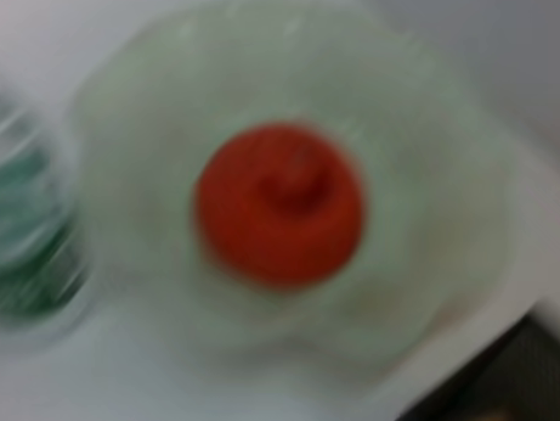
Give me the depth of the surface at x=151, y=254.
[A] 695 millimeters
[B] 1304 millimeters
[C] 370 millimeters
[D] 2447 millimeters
[C] 370 millimeters
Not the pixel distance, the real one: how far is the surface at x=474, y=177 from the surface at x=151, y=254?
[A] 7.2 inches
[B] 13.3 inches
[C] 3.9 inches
[A] 7.2 inches
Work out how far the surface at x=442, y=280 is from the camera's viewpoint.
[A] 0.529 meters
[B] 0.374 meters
[B] 0.374 meters
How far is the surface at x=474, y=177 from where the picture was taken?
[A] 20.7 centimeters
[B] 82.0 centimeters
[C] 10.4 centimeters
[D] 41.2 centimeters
[D] 41.2 centimeters
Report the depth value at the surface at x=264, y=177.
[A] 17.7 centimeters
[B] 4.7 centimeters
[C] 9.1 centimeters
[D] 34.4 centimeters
[D] 34.4 centimeters
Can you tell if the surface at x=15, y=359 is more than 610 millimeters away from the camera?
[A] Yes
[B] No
[B] No
